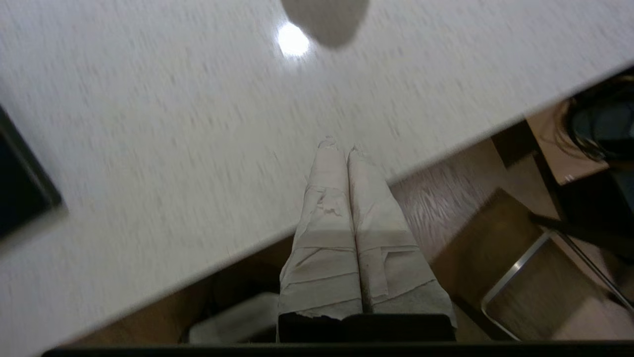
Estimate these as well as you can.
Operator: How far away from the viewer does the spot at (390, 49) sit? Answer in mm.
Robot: 233 mm
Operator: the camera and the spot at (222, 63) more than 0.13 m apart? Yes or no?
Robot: Yes
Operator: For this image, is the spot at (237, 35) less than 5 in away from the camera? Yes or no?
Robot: No
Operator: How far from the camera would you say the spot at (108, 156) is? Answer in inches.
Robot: 9.4 in
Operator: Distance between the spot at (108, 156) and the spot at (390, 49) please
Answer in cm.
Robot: 22.5 cm
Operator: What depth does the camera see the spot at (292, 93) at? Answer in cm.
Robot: 23.5 cm
